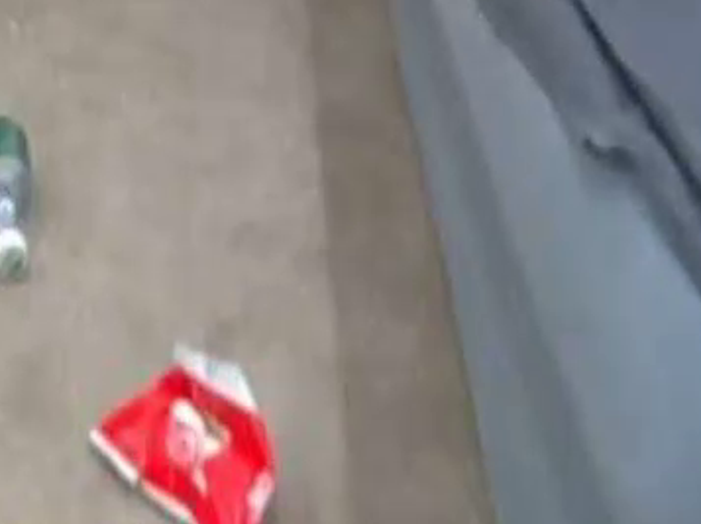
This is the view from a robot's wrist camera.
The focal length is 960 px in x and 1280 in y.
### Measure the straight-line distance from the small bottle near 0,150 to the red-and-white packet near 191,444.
It's about 14.7 inches.

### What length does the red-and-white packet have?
Approximately 5.2 inches.

